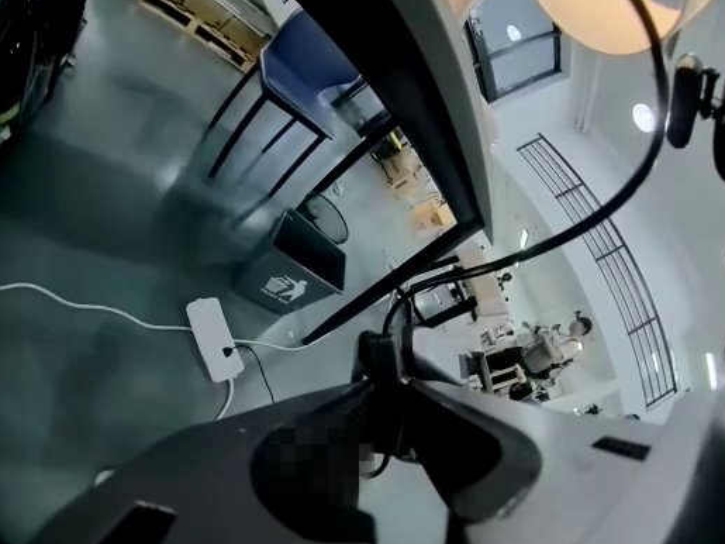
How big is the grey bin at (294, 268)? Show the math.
Actual size: about 24.3 cm
Edges: (257, 244), (323, 298)
Size in pixels = sqrt((323 - 257)^2 + (298 - 244)^2) = 85 px
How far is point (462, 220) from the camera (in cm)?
44.1
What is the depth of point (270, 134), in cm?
113.4
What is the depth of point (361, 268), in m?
1.45
